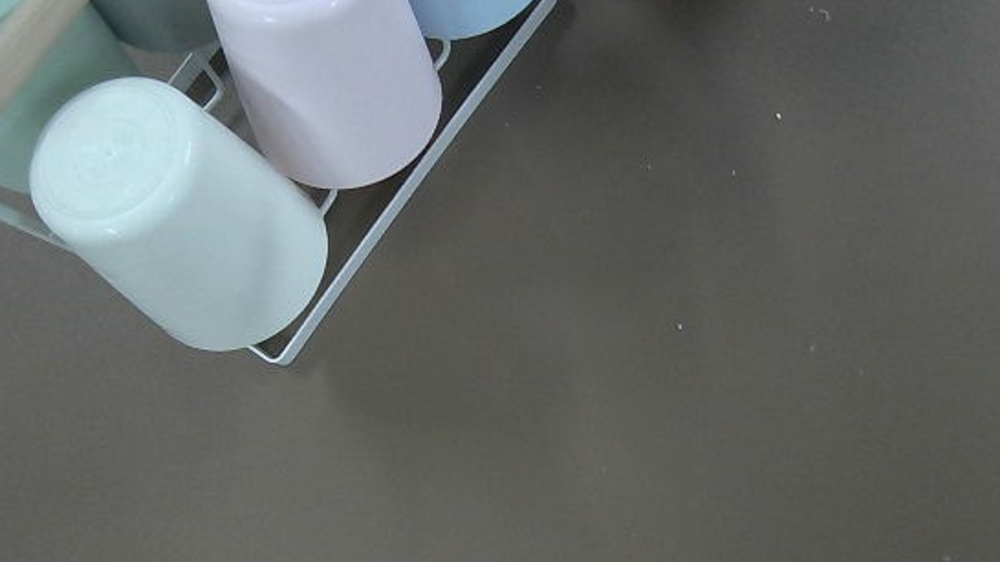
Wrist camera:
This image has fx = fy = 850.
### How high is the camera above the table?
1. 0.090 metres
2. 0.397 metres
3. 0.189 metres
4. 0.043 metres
2.

